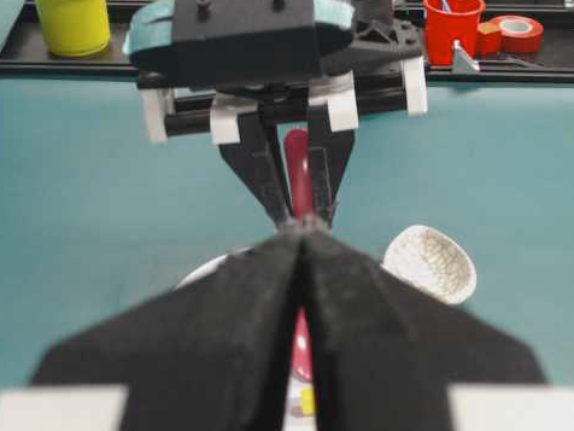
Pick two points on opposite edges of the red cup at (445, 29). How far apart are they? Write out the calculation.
Real size ≈ 5.6 cm
Endpoints: (423, 25), (477, 35)
Size in the image = √((477 − 423)² + (35 − 25)²) = 55 px
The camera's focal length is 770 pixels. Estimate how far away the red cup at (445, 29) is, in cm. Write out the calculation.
Distance = focal length × real size / size in the image = 770 × 5.6 / 55 = 78.4 cm
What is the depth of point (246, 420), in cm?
6.5
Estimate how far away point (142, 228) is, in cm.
57.2
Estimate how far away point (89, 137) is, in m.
0.672
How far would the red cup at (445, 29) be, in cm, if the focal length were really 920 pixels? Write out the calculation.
Distance = focal length × real size / size in the image = 920 × 5.6 / 55 = 93.7 cm
